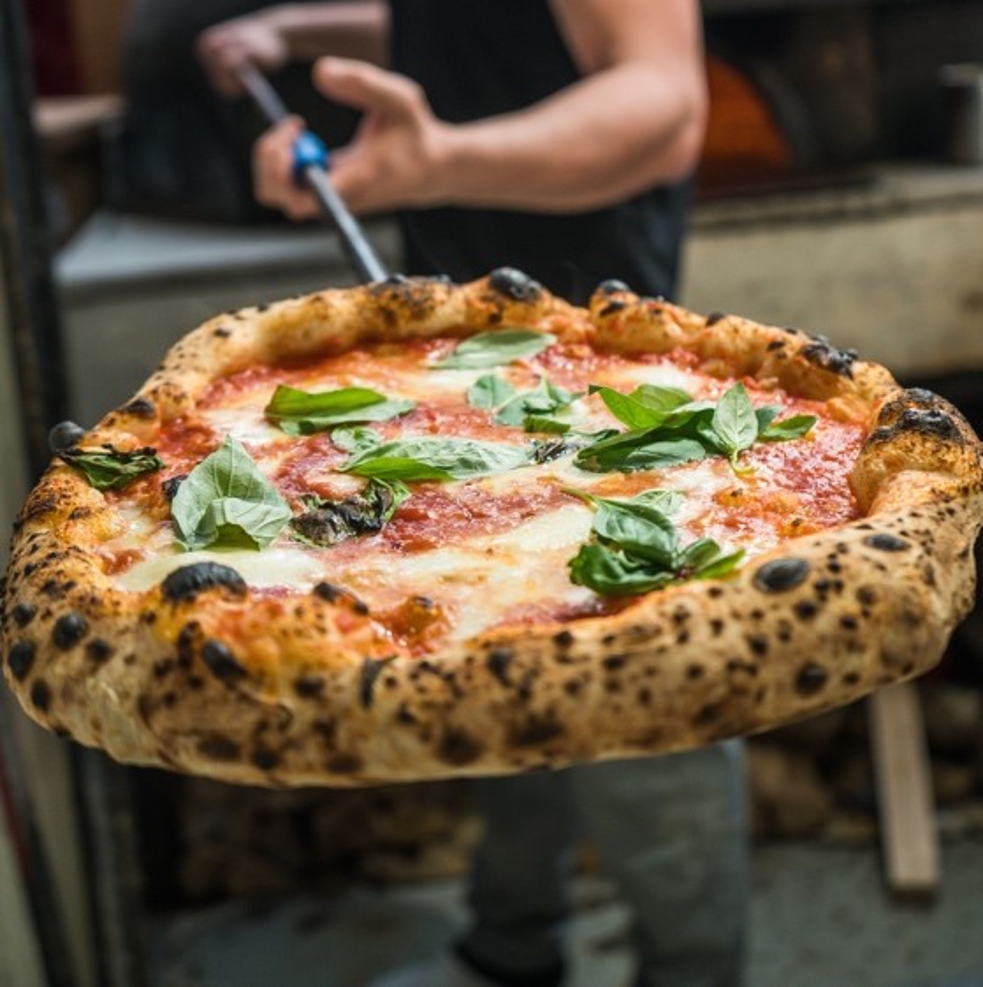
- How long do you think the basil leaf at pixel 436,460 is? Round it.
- 7cm
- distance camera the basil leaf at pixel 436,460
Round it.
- 78cm
